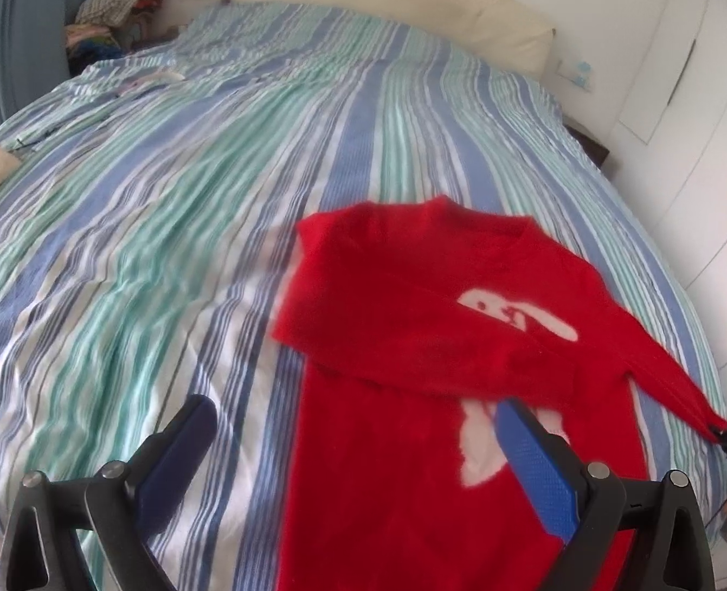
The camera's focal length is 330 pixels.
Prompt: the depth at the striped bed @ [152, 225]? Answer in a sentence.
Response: From the viewpoint of this photo, the striped bed @ [152, 225] is 28.6 cm away.

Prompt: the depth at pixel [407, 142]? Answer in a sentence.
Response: From the viewpoint of this photo, pixel [407, 142] is 51.7 cm away.

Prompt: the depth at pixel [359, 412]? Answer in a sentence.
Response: From the viewpoint of this photo, pixel [359, 412] is 21.9 cm away.

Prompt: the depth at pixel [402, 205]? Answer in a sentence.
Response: From the viewpoint of this photo, pixel [402, 205] is 38.2 cm away.

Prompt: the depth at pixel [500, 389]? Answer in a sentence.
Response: From the viewpoint of this photo, pixel [500, 389] is 25.0 cm away.

